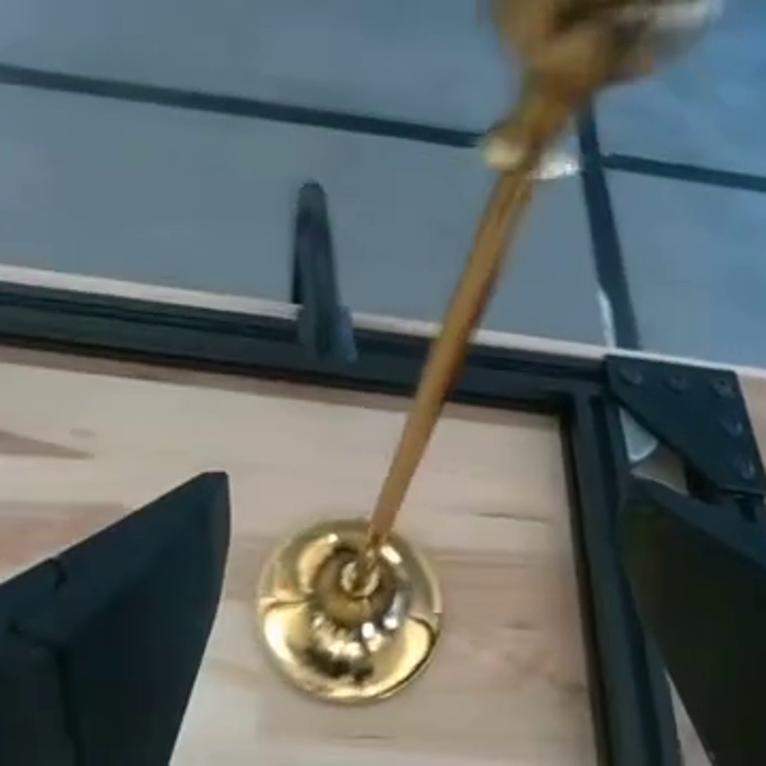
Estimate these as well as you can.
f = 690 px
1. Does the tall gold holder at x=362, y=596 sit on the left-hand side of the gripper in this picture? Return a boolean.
True
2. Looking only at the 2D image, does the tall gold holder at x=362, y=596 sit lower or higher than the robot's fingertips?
Lower
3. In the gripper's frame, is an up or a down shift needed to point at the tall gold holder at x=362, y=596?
Down
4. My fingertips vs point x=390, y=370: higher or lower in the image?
Lower
